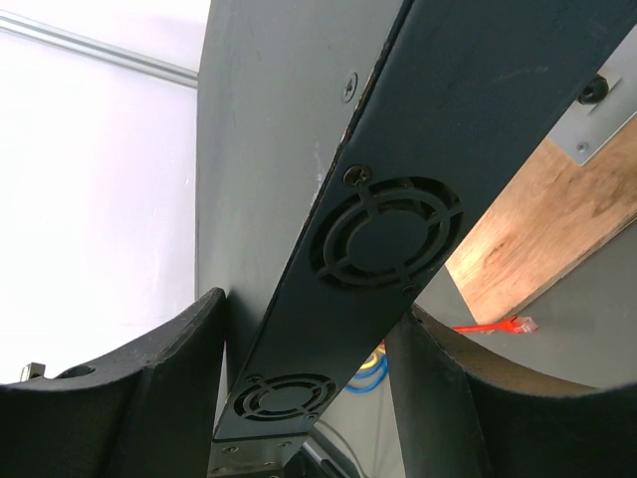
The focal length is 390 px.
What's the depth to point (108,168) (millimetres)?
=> around 849mm
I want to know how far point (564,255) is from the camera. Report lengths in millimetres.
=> around 333mm
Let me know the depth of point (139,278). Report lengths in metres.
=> around 0.87m
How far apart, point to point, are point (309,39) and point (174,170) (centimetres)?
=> around 89cm
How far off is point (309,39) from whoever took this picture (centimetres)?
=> around 9cm
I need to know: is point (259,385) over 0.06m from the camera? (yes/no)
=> yes
